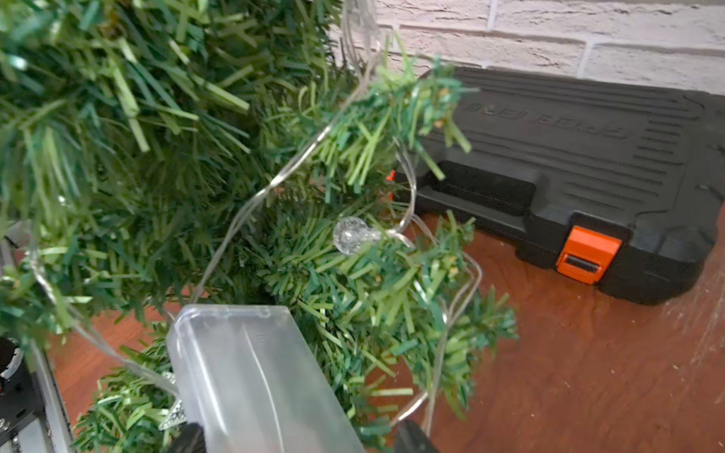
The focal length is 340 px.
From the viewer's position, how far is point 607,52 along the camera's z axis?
1.665 ft

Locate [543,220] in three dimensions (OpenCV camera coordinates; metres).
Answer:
(0.169, -0.004, 0.366)

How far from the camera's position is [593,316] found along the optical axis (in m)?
0.36

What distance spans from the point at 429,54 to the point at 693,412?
0.56 m

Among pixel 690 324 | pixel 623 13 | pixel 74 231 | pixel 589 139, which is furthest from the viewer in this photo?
pixel 623 13

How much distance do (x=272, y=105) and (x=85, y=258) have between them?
84mm

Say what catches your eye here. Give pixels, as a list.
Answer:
- round bulb (352, 233)

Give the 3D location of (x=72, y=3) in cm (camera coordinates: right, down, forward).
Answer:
(-7.0, -5.1, 7.5)

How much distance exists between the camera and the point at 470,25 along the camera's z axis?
23.31 inches

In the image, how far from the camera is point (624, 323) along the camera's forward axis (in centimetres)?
35.4

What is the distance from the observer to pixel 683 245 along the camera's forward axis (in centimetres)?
32.5

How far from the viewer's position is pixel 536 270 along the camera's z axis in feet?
1.30

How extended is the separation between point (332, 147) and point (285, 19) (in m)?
0.04

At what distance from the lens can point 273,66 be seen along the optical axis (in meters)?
0.12

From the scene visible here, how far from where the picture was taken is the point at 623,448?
28.5 centimetres

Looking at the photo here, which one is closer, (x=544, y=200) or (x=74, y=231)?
(x=74, y=231)

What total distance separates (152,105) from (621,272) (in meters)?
0.40

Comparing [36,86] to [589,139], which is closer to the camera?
[36,86]
